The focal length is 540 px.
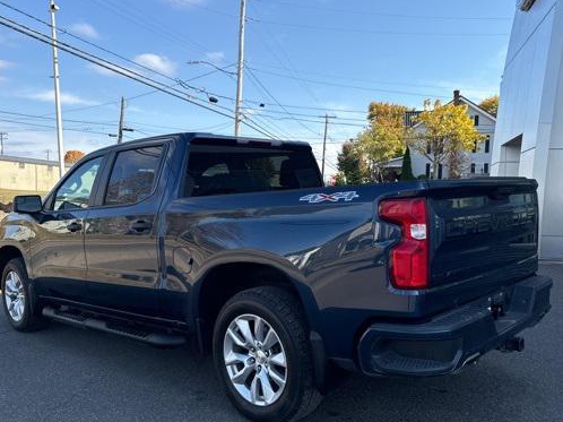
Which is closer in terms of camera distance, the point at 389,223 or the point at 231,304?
the point at 389,223

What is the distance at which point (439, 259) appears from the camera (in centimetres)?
285

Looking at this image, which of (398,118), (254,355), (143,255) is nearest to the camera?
(254,355)

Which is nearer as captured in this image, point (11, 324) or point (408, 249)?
point (408, 249)

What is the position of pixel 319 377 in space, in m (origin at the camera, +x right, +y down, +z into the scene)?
(0.22, 0.97, 3.08)

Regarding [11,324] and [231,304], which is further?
[11,324]

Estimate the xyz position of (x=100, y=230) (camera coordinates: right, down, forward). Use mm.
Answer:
(-1520, 162, 4478)

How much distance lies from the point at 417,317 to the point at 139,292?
2268 mm

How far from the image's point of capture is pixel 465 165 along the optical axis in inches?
2053

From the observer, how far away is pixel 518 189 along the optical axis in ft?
12.1

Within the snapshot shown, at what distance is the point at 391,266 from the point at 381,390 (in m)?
1.60

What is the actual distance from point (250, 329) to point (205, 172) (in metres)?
1.40

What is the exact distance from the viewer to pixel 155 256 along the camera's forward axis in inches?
157

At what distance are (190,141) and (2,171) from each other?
216 ft

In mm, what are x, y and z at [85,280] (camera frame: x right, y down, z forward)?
(-1724, 607, 4679)

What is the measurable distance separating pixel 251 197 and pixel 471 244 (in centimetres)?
138

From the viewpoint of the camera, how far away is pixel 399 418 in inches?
138

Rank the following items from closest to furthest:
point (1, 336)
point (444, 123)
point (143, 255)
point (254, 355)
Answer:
point (254, 355)
point (143, 255)
point (1, 336)
point (444, 123)

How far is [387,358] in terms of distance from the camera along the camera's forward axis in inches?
111

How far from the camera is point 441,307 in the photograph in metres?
2.90

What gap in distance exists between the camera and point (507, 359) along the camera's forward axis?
4.68 meters

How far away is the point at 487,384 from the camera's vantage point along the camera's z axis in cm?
408

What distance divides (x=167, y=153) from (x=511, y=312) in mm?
2729
